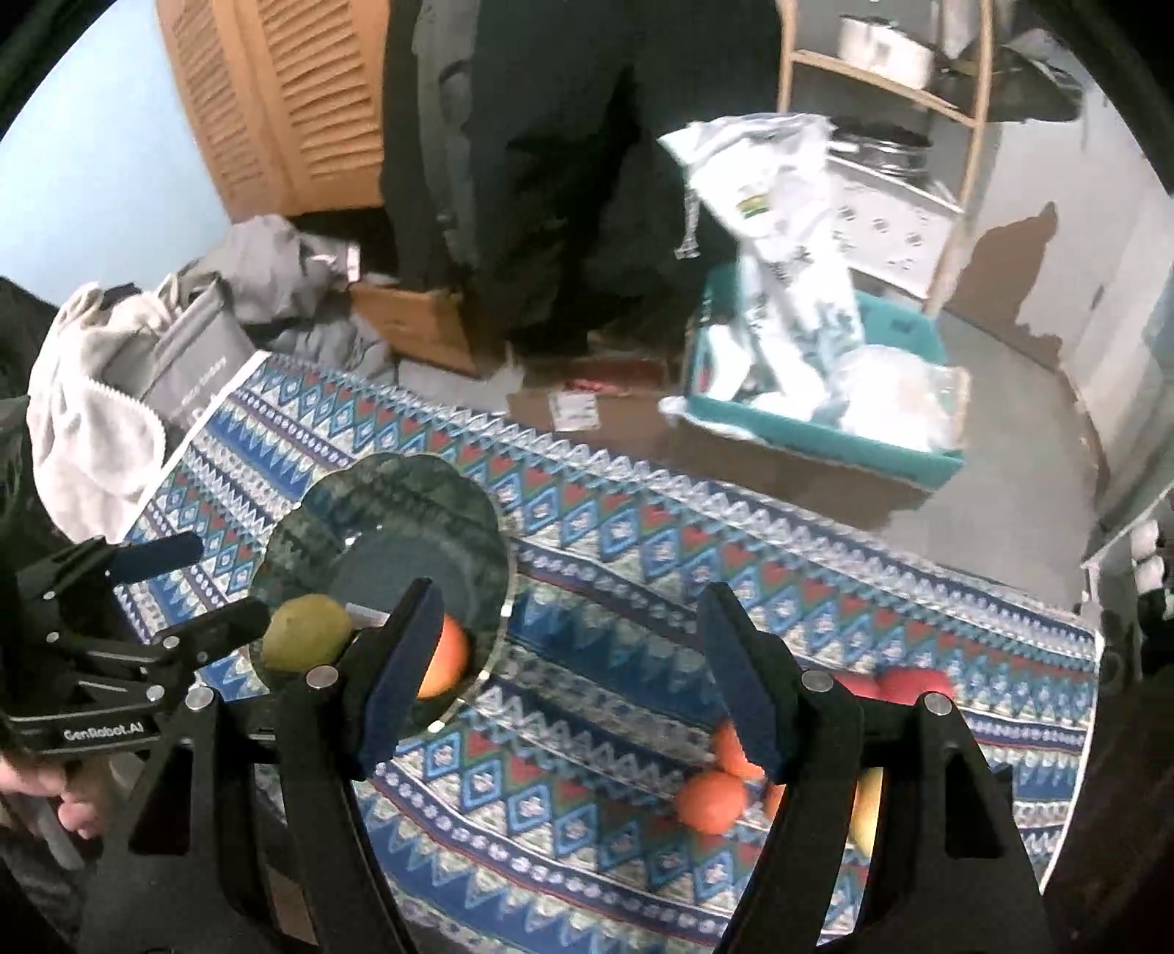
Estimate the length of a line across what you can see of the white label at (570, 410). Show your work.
Physical size ≈ 7.5 cm
Endpoints: (551, 412), (597, 409)
Apparent size = √((597 − 551)² + (412 − 409)²) = 46 px
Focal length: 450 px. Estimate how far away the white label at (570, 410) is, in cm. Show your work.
Depth = focal length × physical size / apparent size = 450 × 7.5 / 46 = 73.4 cm
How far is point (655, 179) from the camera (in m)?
0.43
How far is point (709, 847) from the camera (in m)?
0.22
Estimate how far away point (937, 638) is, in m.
0.26
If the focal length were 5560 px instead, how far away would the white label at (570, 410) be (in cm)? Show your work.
Depth = focal length × physical size / apparent size = 5560 × 7.5 / 46 = 906.5 cm
